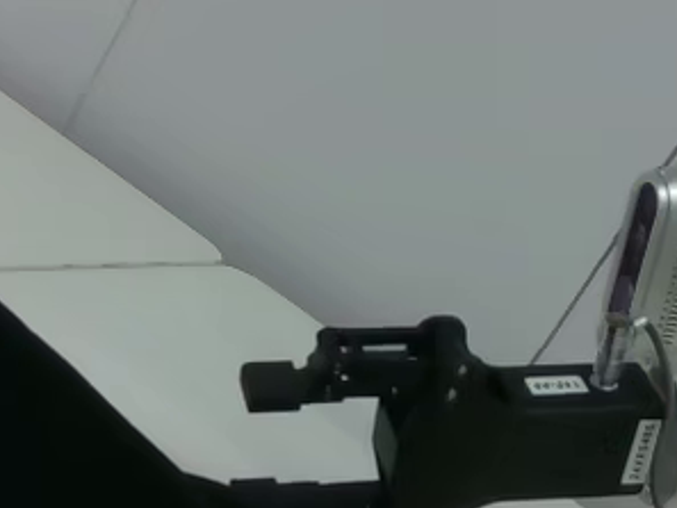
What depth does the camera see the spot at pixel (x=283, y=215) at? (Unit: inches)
37.3 in
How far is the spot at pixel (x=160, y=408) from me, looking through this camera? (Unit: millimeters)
628 mm
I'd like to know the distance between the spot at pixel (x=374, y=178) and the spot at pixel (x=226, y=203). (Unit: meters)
0.108 m
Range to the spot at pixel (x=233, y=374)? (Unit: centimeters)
72.6 cm
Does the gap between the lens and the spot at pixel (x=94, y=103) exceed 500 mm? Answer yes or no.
Yes
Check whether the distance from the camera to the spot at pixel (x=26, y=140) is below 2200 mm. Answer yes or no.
Yes
